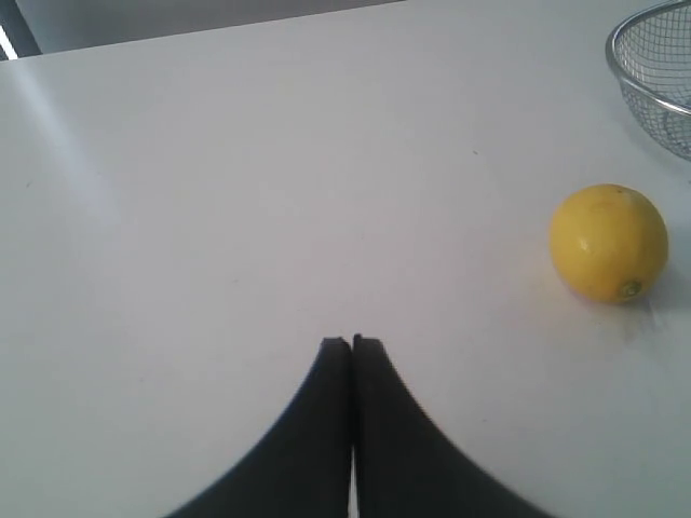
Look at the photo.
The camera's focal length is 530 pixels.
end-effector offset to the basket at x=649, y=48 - Right: 23 centimeters / up: 6 centimeters / forward: 33 centimeters.
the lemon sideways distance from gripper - Right: 12 centimeters.
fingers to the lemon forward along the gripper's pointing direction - 14 centimeters.
